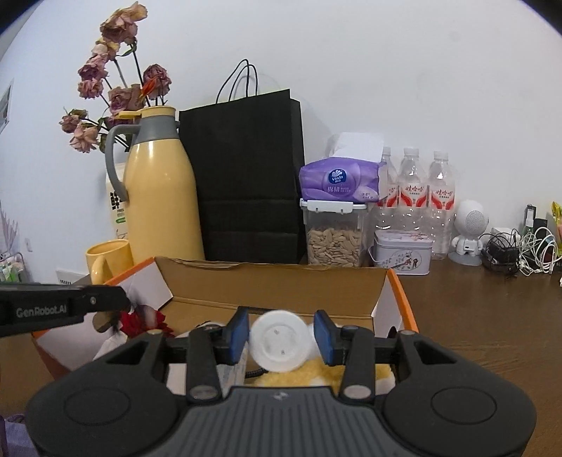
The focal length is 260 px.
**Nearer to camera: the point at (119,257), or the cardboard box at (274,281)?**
The cardboard box at (274,281).

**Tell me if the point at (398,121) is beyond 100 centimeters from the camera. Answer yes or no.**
No.

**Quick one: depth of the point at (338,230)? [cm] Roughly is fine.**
About 44 centimeters.

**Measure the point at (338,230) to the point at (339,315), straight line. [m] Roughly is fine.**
About 0.17 meters.

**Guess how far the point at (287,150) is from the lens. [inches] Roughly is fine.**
About 17 inches.

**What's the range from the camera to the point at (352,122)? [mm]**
About 486 millimeters.

